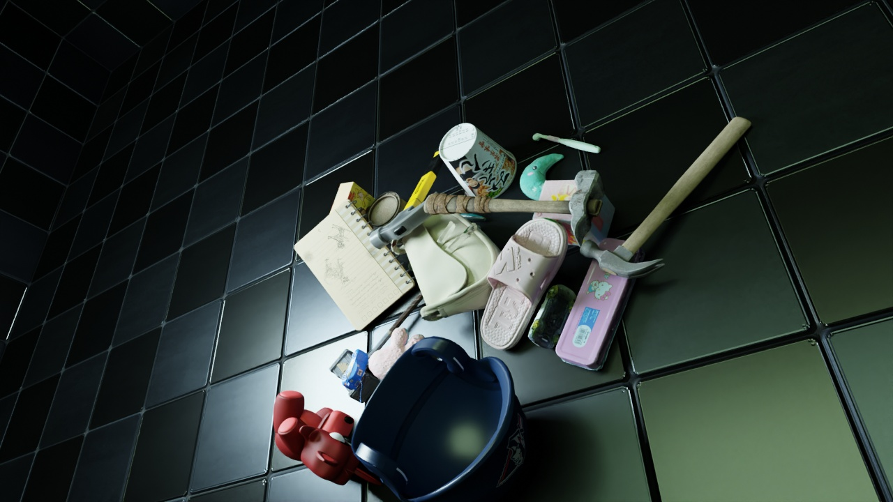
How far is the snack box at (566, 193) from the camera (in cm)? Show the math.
Edges: (533, 215), (614, 214)
True span ≈ 13.5 cm
Apparent span = √((614 − 533)² + (215 − 214)²) = 81 px
Focal length ≈ 640 px
Depth = focal length × true span / apparent span = 640 × 13.5 / 81 = 106.7 cm
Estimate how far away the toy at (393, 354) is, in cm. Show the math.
Edges: (420, 334), (377, 378)
True span ≈ 11.1 cm
Apparent span = √((420 − 377)² + (378 − 334)²) = 62 px
Depth = focal length × true span / apparent span = 640 × 11.1 / 62 = 114.6 cm
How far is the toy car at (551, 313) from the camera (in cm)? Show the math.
Edges: (564, 285), (539, 346)
True span ≈ 10.7 cm
Apparent span = √((564 − 539)² + (346 − 285)²) = 66 px
Depth = focal length × true span / apparent span = 640 × 10.7 / 66 = 103.8 cm
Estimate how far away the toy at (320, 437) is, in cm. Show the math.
Edges: (274, 434), (381, 482)
True span ≈ 20.5 cm
Apparent span = √((381 − 274)² + (482 − 434)²) = 117 px
Depth = focal length × true span / apparent span = 640 × 20.5 / 117 = 112.1 cm
